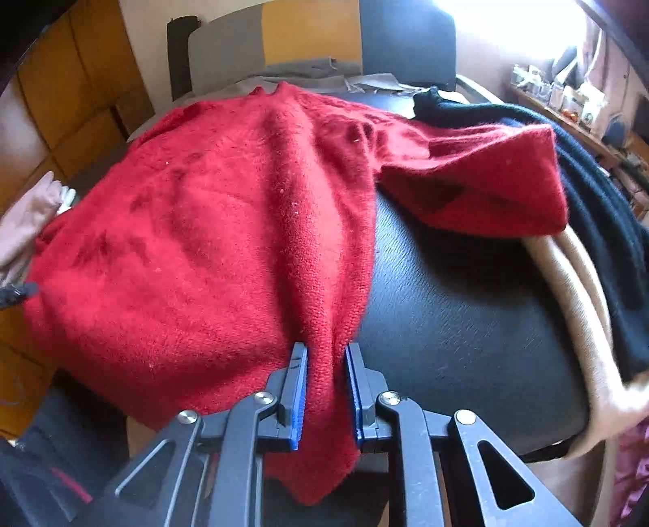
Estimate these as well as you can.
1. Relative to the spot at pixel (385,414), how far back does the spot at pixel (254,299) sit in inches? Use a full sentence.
The offset in depth of the spot at pixel (254,299) relative to the spot at pixel (385,414) is 2.4 inches.
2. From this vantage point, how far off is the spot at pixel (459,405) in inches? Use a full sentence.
The spot at pixel (459,405) has a depth from the camera of 4.8 inches.
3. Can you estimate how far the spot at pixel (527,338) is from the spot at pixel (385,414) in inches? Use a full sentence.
The direct distance between the spot at pixel (385,414) and the spot at pixel (527,338) works out to 5.8 inches.
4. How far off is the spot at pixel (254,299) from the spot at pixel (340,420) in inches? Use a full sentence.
The distance from the spot at pixel (340,420) to the spot at pixel (254,299) is 3.0 inches.
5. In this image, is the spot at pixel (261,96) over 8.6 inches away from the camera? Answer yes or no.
Yes
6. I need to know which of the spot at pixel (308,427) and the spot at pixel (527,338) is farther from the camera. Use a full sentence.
Checking the spot at pixel (308,427) against the spot at pixel (527,338), the farther from the camera turns out to be the spot at pixel (527,338).
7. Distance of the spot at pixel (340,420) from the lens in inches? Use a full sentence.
The z-distance from the camera to the spot at pixel (340,420) is 4.0 inches.
